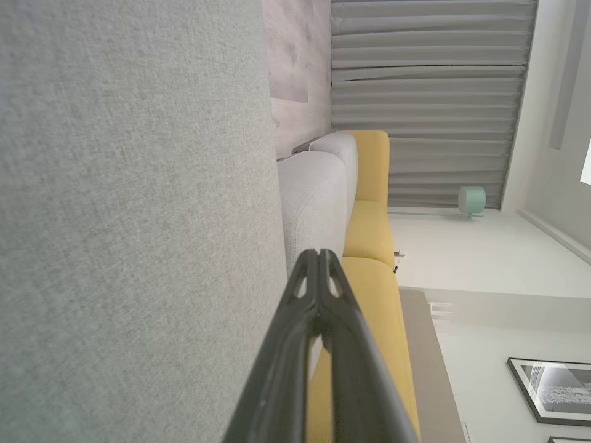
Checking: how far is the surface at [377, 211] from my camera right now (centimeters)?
The z-distance from the camera to the surface at [377, 211] is 251.0 centimeters.
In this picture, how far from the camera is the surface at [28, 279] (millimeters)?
The camera sees the surface at [28, 279] at a depth of 99 millimeters.
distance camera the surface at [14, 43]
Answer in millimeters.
The distance from the camera to the surface at [14, 43] is 95 millimeters.
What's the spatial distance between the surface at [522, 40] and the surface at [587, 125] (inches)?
Taking depth into account, the surface at [522, 40] and the surface at [587, 125] are 44.8 inches apart.
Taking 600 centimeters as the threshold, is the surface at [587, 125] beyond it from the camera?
No
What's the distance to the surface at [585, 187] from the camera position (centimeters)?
The surface at [585, 187] appears at a camera distance of 238.9 centimeters.
